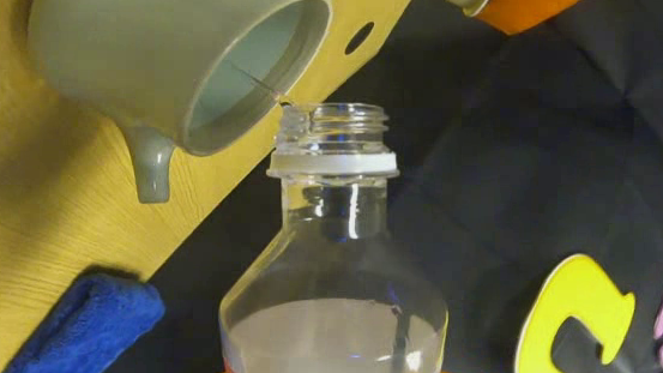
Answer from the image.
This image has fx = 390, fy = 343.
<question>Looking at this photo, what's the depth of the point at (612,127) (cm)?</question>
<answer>56.8cm.</answer>
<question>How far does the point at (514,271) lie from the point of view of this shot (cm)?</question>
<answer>49.7cm.</answer>
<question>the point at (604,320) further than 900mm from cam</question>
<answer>No.</answer>
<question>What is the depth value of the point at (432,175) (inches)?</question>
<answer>20.9in.</answer>
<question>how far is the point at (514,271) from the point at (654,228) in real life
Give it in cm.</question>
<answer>41.3cm.</answer>
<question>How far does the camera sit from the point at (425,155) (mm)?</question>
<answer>581mm.</answer>
